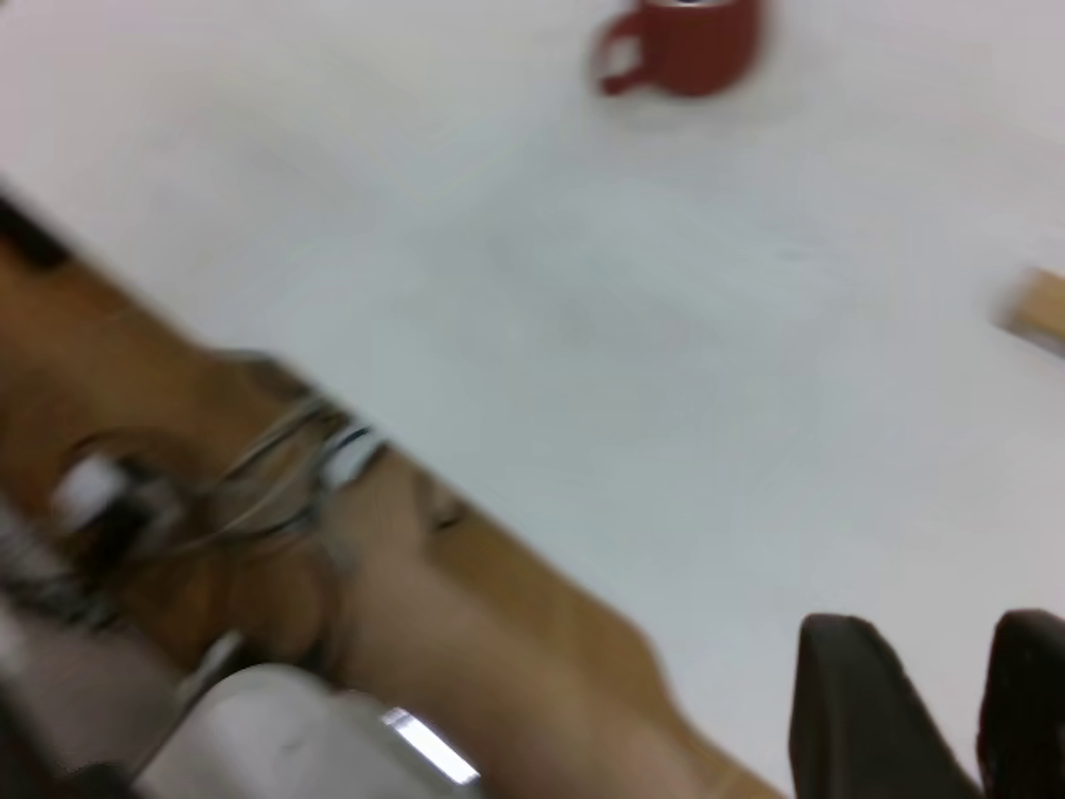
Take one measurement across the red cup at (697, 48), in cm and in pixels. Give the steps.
Real size ≈ 10.6 cm
Endpoints: (598, 48), (756, 48)
Size in the image = 756 - 598 = 158 px
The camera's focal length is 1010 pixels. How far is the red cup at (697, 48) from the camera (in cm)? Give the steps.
Distance = focal length × real size / size in the image = 1010 × 10.6 / 158 = 67.8 cm
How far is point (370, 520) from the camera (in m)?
1.577
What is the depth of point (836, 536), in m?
0.560
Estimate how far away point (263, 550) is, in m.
1.590
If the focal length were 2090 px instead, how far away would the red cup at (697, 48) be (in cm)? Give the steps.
Distance = focal length × real size / size in the image = 2090 × 10.6 / 158 = 140.2 cm
